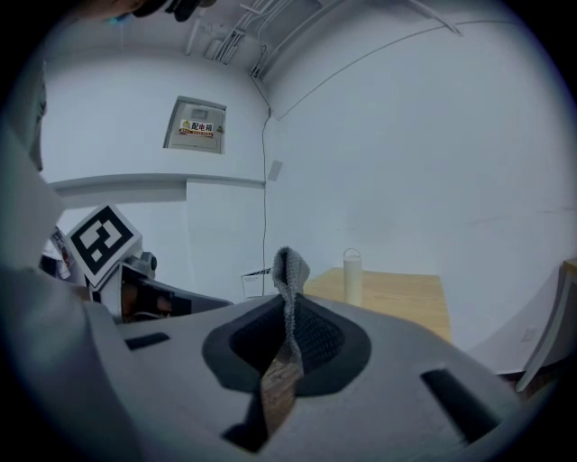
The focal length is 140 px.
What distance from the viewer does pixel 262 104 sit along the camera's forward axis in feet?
3.914

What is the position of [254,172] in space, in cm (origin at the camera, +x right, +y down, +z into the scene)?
(-31.0, -47.7, 111.4)

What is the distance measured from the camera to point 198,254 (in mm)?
851

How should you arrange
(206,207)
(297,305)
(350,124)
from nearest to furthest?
1. (297,305)
2. (350,124)
3. (206,207)

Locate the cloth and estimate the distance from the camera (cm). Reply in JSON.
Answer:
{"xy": [291, 298], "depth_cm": 9.5}

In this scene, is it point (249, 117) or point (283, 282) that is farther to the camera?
point (249, 117)

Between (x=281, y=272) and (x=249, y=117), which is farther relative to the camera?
(x=249, y=117)

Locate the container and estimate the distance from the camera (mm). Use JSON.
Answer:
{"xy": [352, 275], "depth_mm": 386}

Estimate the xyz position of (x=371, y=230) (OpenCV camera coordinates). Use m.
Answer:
(0.437, 0.015, 0.666)

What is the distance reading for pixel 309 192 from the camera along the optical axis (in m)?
0.960

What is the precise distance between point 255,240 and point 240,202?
34.6 cm

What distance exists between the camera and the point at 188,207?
2.703 feet

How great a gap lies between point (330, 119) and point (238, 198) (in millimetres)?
909

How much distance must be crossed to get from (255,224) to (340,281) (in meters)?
0.824

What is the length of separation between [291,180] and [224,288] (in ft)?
3.344

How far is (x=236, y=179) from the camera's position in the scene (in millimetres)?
1029

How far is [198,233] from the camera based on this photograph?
86.3 centimetres

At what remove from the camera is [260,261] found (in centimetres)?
116.1

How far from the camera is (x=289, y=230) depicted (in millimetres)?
1148
